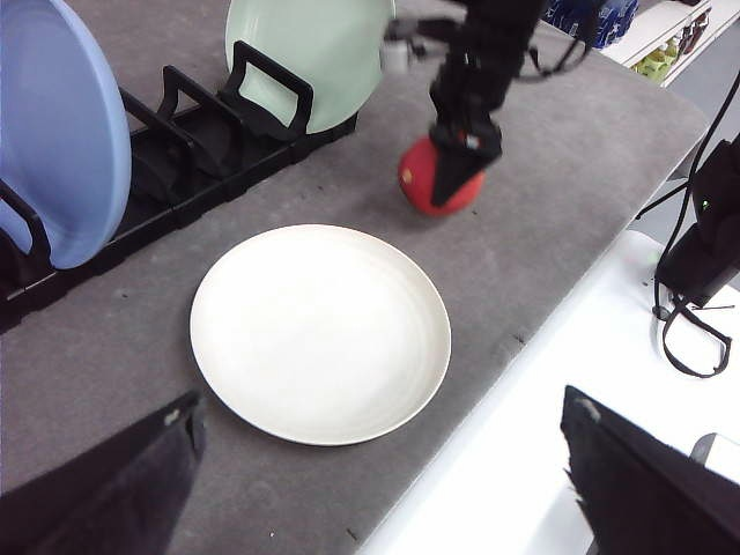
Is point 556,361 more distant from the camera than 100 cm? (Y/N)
N
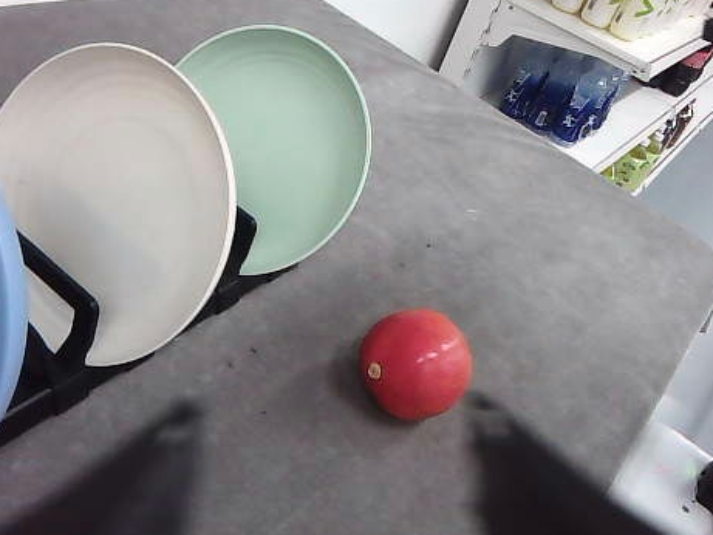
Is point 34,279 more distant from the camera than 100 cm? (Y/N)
N
